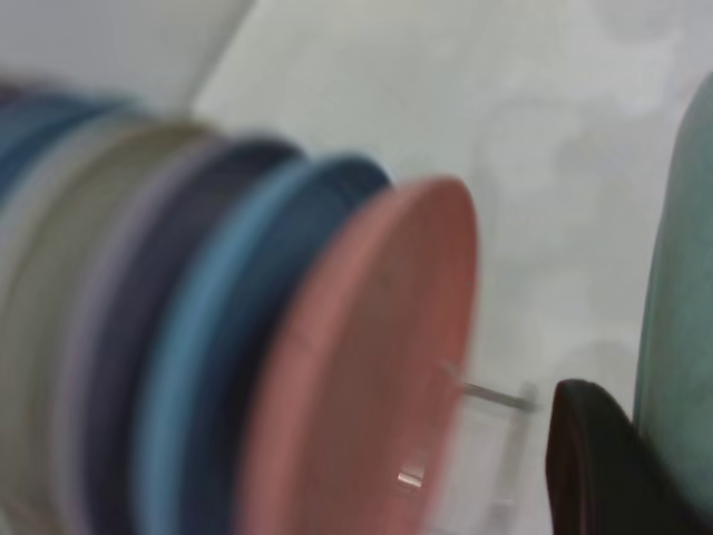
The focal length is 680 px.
Taking depth into account, what's the distance between the spot at pixel 596,444 and the spot at pixel 428,264 (mm)? Answer in a sentence.
The distance of the spot at pixel 596,444 from the spot at pixel 428,264 is about 213 millimetres.

Please compare the spot at pixel 428,264 and the spot at pixel 596,444 and say which is nearer to the camera. Answer in a sentence.
Looking at the spot at pixel 428,264 and the spot at pixel 596,444, the camera sits closer to the spot at pixel 596,444.

Can you tell how far the spot at pixel 486,159 is from the camera (mm)? Answer in a sentence.
The estimated depth of the spot at pixel 486,159 from the camera is 444 millimetres.

